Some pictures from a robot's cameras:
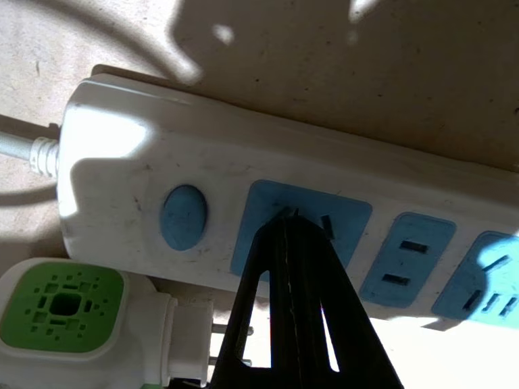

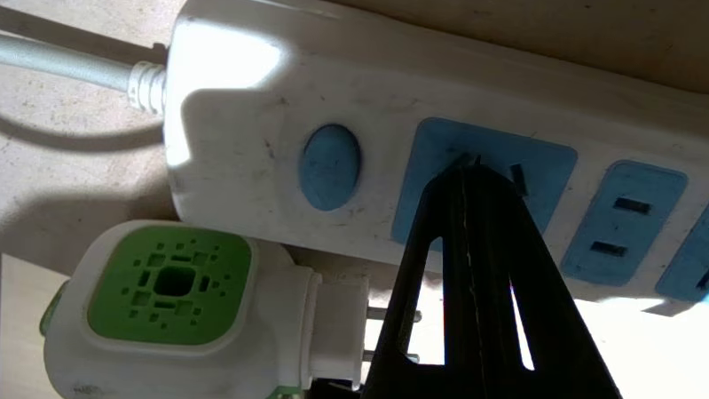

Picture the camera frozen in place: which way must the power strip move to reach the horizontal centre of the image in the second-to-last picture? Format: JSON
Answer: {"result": "left"}
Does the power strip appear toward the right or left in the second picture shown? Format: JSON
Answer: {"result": "right"}
